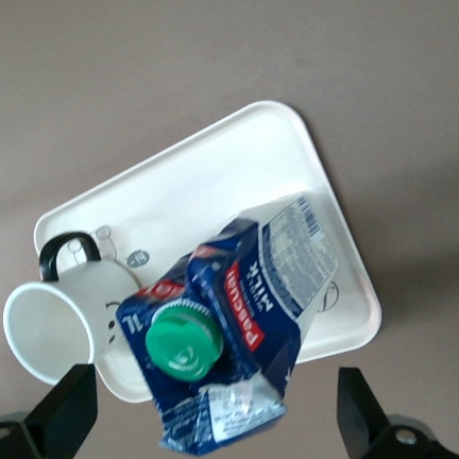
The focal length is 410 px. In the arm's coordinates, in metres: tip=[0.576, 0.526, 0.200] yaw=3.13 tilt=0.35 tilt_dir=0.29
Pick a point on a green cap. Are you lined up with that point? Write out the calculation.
Green cap: pixel (183, 337)
Going straight down, the gripper lands at: (227, 368)
Error right in the image ≈ -0.016 m
Error up in the image ≈ 0.015 m
Image right, in the arm's axes = (cos(yaw), sin(yaw)) = (cos(3.13), sin(3.13)) = (-1.000, 0.012)
Image up, in the arm's axes = (-sin(yaw), cos(yaw)) = (-0.012, -1.000)
Move = error right × image right + error up × image up = -0.016 × (-1.000, 0.012) + 0.015 × (-0.012, -1.000) = (0.016, -0.015) m
New position = tip + move = (0.576, 0.526) + (0.016, -0.015) = (0.592, 0.511) m
Distance to move = √(0.016² + (-0.015)²) = 0.022 m
Lined up (within 0.02 m)? 0.022 ≥ 0.02, so no
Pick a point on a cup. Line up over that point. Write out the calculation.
Cup: pixel (60, 317)
Going straight down, the gripper lands at: (227, 368)
Error right in the image ≈ -0.237 m
Error up in the image ≈ -0.076 m, after correcting for the viewing angle (in raw pixels, the point is above the landing spot)
Image right, in the arm's axes = (cos(yaw), sin(yaw)) = (cos(3.13), sin(3.13)) = (-1.000, 0.012)
Image up, in the arm's axes = (-sin(yaw), cos(yaw)) = (-0.012, -1.000)
Move = error right × image right + error up × image up = -0.237 × (-1.000, 0.012) + (-0.076) × (-0.012, -1.000) = (0.238, 0.073) m
New position = tip + move = (0.576, 0.526) + (0.238, 0.073) = (0.814, 0.599) m
Distance to move = √(0.238² + 0.073²) = 0.249 m
Lined up before the move (within 0.02 m)? 0.249 ≥ 0.02, so no
